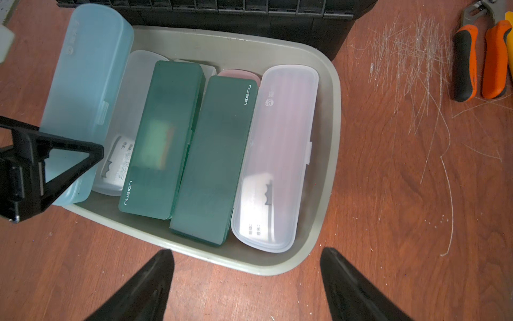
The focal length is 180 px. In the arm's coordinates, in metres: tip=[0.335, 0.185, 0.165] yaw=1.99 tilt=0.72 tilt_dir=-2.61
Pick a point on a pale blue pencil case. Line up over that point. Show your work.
Pale blue pencil case: pixel (83, 83)
Where the gripper would land: (261, 233)
Error right in the picture ~ -0.191 m
Error up in the picture ~ 0.148 m
Picture right, in the arm's axes = (cos(yaw), sin(yaw)) = (cos(1.99), sin(1.99)) = (-0.407, 0.913)
Picture up, in the arm's axes = (-sin(yaw), cos(yaw)) = (-0.913, -0.407)
Move = error right * picture right + error up * picture up = -0.191 * (-0.407, 0.913) + 0.148 * (-0.913, -0.407) = (-0.057, -0.235) m
Target = tip + move = (0.335, 0.185) + (-0.057, -0.235) = (0.278, -0.050) m
Distance to move = sqrt((-0.057)**2 + (-0.235)**2) = 0.242 m
Already lined up (within 0.02 m)? 0.242 >= 0.02, so no
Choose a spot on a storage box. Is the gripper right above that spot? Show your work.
Storage box: pixel (334, 125)
Where the gripper would land: (261, 233)
Error right in the picture ~ 0.084 m
Error up in the picture ~ 0.109 m
Picture right, in the arm's axes = (cos(yaw), sin(yaw)) = (cos(1.99), sin(1.99)) = (-0.407, 0.913)
Picture up, in the arm's axes = (-sin(yaw), cos(yaw)) = (-0.913, -0.407)
Move = error right * picture right + error up * picture up = 0.084 * (-0.407, 0.913) + 0.109 * (-0.913, -0.407) = (-0.134, 0.032) m
Target = tip + move = (0.335, 0.185) + (-0.134, 0.032) = (0.201, 0.217) m
Distance to move = sqrt((-0.134)**2 + 0.032**2) = 0.138 m
Lined up (within 0.02 m)? 0.138 >= 0.02, so no
